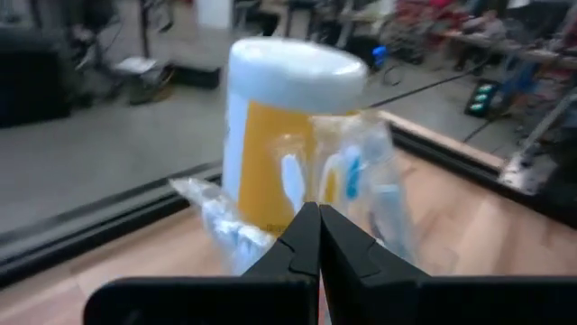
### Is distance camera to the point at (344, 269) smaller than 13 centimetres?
yes

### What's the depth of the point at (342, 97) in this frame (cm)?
19.8 centimetres

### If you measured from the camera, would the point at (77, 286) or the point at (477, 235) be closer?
the point at (77, 286)

